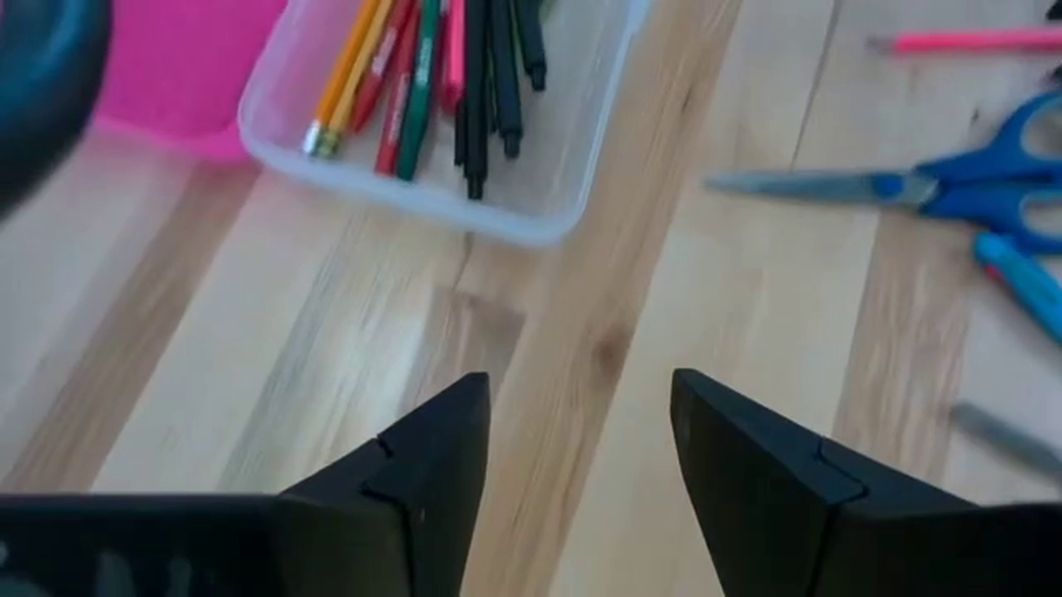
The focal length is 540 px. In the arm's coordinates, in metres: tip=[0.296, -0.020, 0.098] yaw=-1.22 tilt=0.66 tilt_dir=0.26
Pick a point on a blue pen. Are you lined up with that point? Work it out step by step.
Blue pen: at (1013, 267)
Going straight down, the gripper lands at: (543, 434)
Offset right in the picture ~ 0.196 m
Offset up in the picture ~ 0.067 m
Picture right, in the arm's axes = (cos(yaw), sin(yaw)) = (cos(-1.22), sin(-1.22)) = (0.344, -0.939)
Picture up, in the arm's axes = (-sin(yaw), cos(yaw)) = (0.939, 0.344)
Move = offset right * picture right + offset up * picture up = 0.196 * (0.344, -0.939) + 0.067 * (0.939, 0.344) = (0.130, -0.161) m
Goal = tip + move = (0.296, -0.020) + (0.130, -0.161) = (0.426, -0.181) m
Length of the move = sqrt(0.130**2 + (-0.161)**2) = 0.207 m
Lined up (within 0.02 m)? 0.207 >= 0.02, so no
